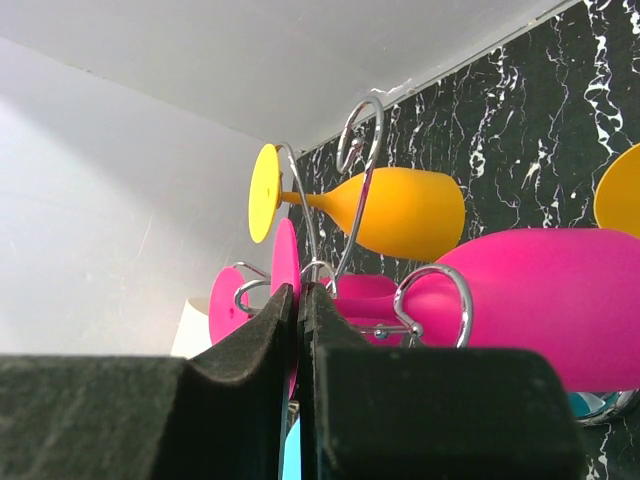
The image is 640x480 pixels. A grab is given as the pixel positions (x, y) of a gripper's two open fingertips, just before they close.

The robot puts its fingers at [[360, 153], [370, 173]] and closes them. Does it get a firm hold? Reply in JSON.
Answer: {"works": true}

